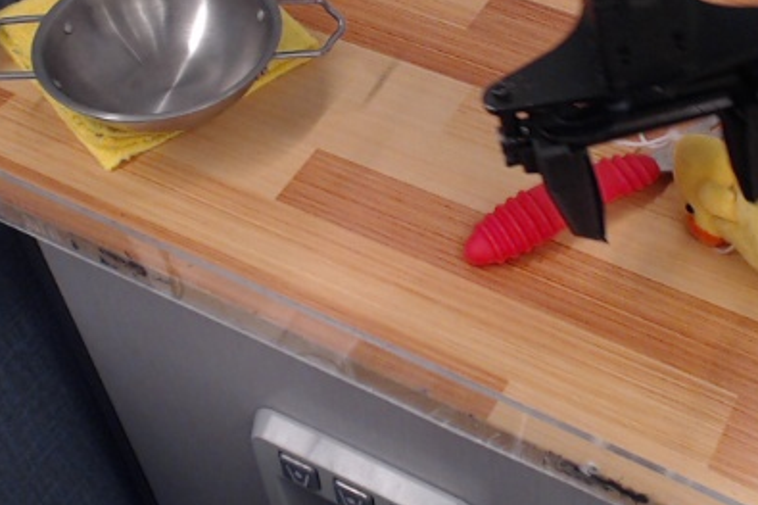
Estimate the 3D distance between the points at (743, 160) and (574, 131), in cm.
6.2
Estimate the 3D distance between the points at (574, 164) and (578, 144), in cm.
0.7
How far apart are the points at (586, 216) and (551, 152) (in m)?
0.034
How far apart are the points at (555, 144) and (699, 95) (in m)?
0.048
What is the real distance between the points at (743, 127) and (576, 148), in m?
0.055
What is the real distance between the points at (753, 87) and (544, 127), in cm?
6.5
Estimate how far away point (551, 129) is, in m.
0.361
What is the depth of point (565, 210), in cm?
37.8
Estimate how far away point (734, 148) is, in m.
0.399
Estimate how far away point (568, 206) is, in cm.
37.5
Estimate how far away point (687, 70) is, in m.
0.345
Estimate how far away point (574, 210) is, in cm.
37.7
